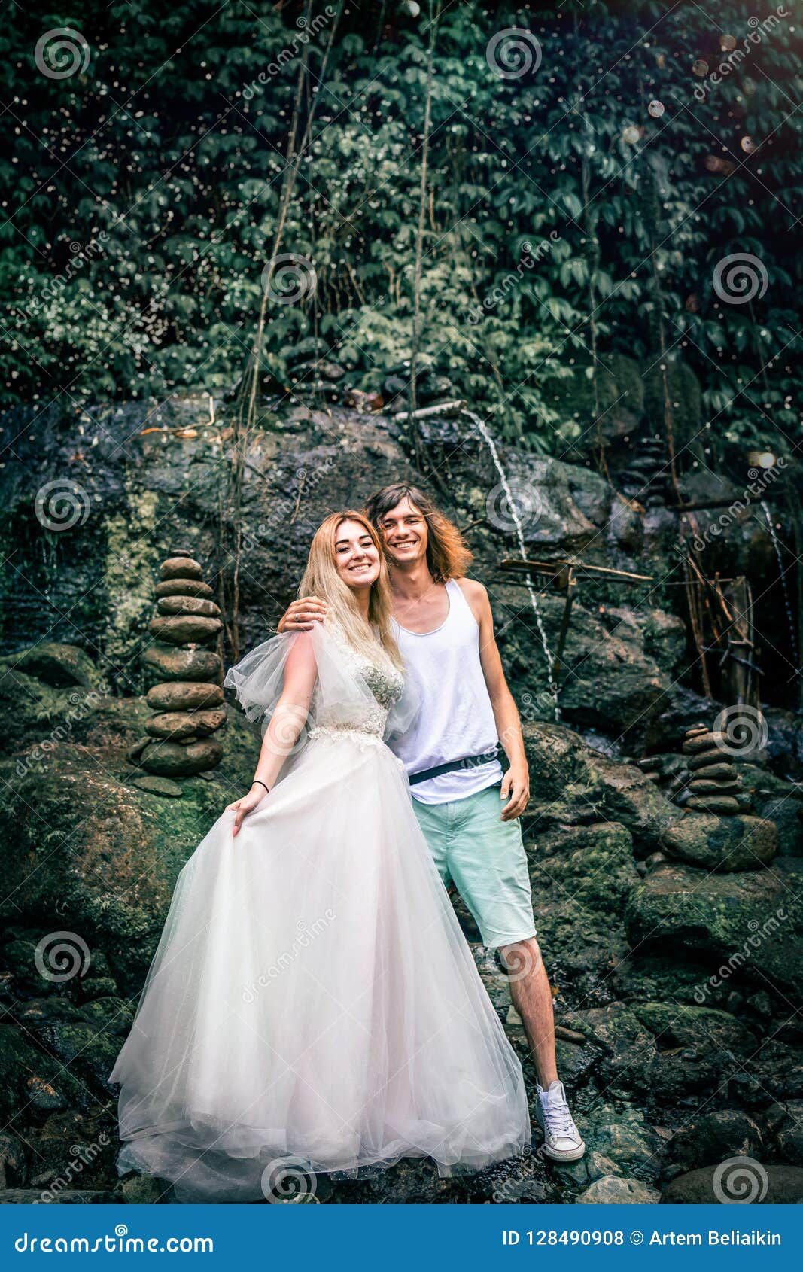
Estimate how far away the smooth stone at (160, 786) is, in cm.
471.1
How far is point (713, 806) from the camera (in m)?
5.094
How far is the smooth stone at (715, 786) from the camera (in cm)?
516.4
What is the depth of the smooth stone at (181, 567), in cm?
485.2
